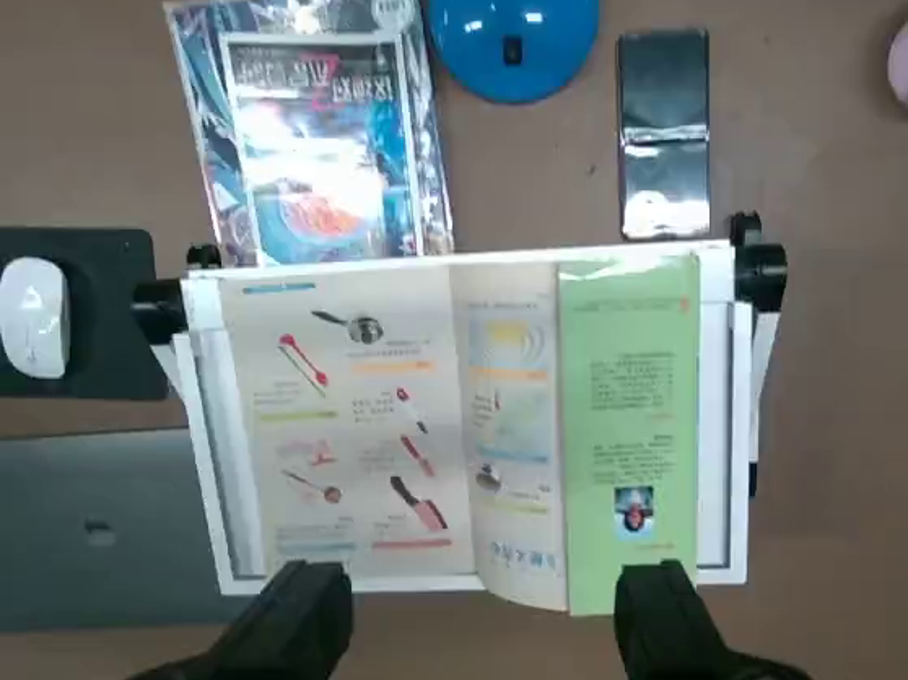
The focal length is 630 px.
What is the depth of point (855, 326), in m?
0.557
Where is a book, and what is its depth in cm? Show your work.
Position in the image: (479, 420)
Edges: (251, 454), (695, 429)
Size in pixels = √((695 − 251)² + (454 − 429)²) = 445 px
Actual size ≈ 32.6 cm
Depth = focal length × actual size / size in pixels = 630 × 32.6 / 445 = 46.2 cm
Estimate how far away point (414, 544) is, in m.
0.485
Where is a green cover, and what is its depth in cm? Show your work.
Position in the image: (627, 316)
Edges: (565, 435), (695, 435)
Size in pixels = 695 − 565 = 130 px
Actual size ≈ 8.5 cm
Depth = focal length × actual size / size in pixels = 630 × 8.5 / 130 = 41.2 cm
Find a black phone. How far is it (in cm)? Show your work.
Position in the image: (663, 64)
Edges: (620, 136), (708, 133)
Size in pixels = √((708 − 620)² + (136 − 133)²) = 88 px
Actual size ≈ 7.3 cm
Depth = focal length × actual size / size in pixels = 630 × 7.3 / 88 = 52.3 cm
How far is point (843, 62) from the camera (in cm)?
51.2
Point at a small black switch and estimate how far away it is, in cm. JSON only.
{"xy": [511, 43], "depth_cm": 49.0}
